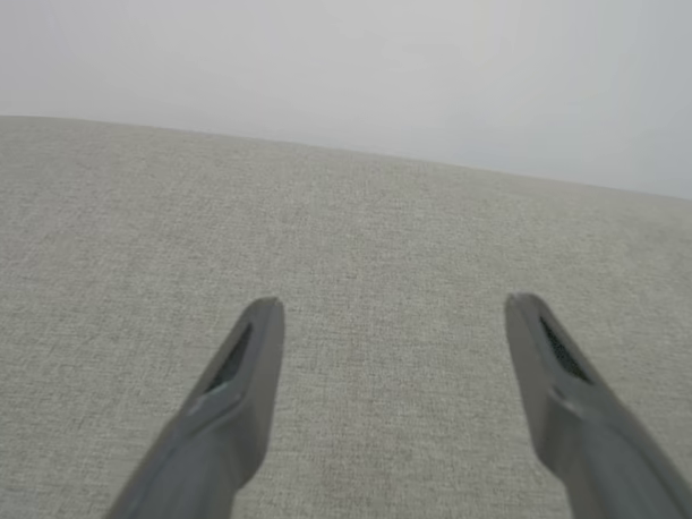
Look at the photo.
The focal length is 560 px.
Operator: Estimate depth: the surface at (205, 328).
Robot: 10.4 inches
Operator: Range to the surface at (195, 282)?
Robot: 11.4 inches
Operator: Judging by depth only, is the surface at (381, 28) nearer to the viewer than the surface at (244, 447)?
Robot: no
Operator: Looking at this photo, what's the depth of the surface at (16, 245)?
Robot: 12.2 inches
